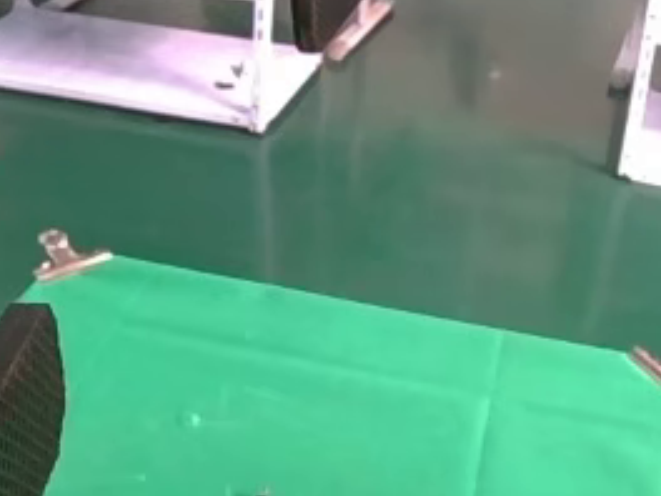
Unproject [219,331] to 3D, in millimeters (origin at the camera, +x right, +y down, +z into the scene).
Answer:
(-92, 70, 909)

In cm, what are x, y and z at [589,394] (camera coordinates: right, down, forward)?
(20.8, 11.8, 86.8)

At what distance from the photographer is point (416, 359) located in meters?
0.892

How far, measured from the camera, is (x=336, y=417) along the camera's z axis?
830mm

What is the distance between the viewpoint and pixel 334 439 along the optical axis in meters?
0.809

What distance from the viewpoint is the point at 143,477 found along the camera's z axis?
0.768 metres

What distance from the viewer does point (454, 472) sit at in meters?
0.789

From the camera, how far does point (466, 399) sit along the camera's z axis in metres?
0.856

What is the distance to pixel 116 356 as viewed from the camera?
0.877 metres

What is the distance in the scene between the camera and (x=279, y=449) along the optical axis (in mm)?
800

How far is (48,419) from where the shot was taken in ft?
0.494
